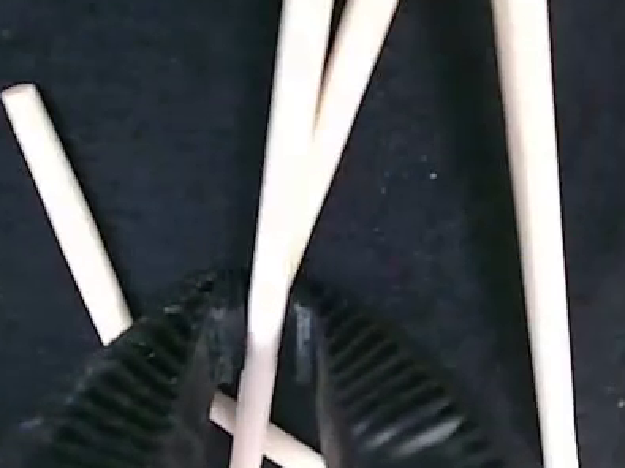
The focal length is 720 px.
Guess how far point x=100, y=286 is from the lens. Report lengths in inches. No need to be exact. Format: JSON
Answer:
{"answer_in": 5}
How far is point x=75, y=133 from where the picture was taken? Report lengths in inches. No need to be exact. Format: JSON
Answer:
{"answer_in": 4}
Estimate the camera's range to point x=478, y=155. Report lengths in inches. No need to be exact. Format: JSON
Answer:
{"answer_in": 4}
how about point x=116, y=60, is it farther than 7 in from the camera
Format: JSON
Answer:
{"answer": false}
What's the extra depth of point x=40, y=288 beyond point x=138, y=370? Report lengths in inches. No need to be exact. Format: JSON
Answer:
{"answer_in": 1}
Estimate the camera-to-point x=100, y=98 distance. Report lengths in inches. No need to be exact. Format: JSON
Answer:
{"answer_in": 4}
